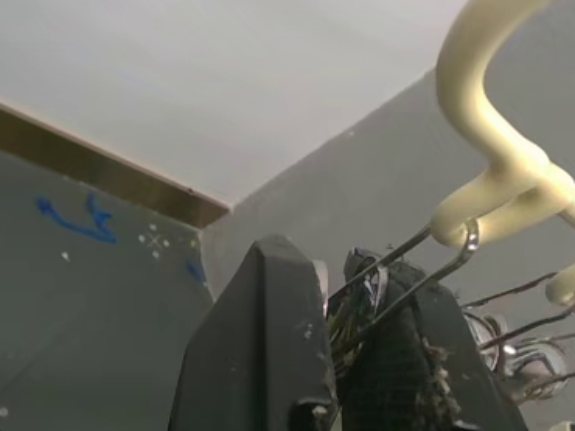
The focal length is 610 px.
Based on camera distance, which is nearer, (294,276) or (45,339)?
(294,276)

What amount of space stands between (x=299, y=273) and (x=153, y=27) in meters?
0.802

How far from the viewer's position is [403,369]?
0.072m

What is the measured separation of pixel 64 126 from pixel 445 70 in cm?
91.4

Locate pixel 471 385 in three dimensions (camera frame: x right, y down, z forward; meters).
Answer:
(0.020, 0.018, 0.067)

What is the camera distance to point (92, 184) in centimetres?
105.2

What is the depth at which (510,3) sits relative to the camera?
0.087 meters

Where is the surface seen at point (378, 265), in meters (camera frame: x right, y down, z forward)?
(0.013, 0.007, 0.090)

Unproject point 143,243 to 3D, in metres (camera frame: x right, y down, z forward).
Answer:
(-0.259, 0.050, 1.089)

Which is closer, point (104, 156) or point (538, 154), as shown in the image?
point (538, 154)

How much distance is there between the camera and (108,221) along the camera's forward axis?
105.3cm

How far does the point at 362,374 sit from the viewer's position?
3.08 inches

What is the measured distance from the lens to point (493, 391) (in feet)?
0.218

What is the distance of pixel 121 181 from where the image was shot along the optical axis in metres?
1.064

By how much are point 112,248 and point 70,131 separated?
213mm

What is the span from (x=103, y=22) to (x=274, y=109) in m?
0.310

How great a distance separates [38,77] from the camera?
837 mm

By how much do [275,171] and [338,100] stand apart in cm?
19.9

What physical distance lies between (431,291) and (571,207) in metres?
0.041

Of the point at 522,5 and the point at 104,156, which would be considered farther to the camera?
the point at 104,156

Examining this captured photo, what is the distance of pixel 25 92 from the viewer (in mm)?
850
